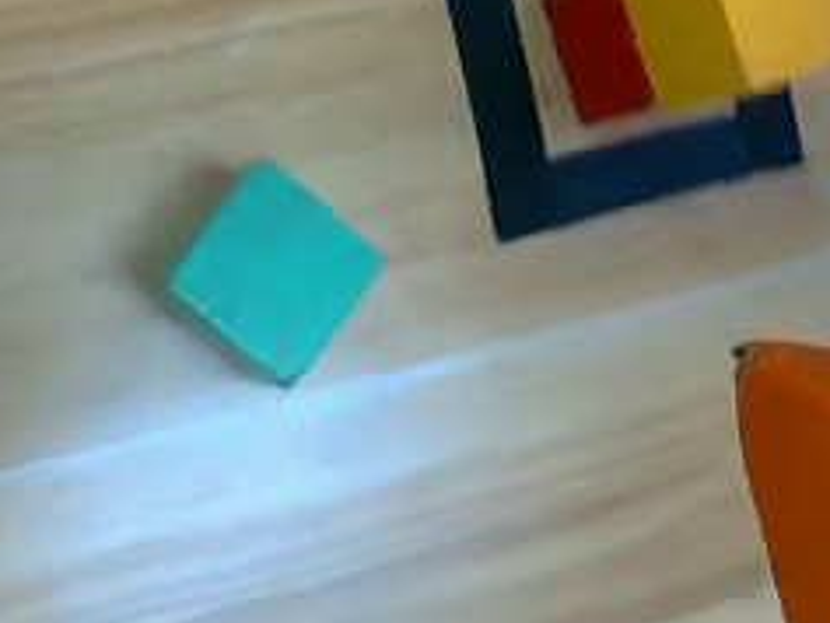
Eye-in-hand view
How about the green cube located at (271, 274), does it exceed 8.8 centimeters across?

no

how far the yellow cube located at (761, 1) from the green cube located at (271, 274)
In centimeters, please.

It's about 12.9 centimeters.

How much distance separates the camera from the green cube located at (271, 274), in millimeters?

The camera is 328 millimeters from the green cube located at (271, 274).

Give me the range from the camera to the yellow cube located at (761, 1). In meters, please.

Looks like 0.314 meters.

